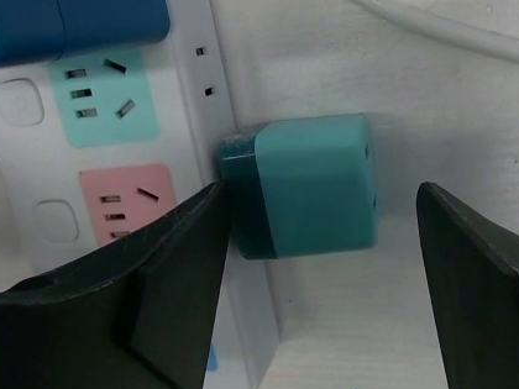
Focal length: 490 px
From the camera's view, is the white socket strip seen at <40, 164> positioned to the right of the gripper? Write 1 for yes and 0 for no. 0
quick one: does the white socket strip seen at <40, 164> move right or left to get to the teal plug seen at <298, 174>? Right
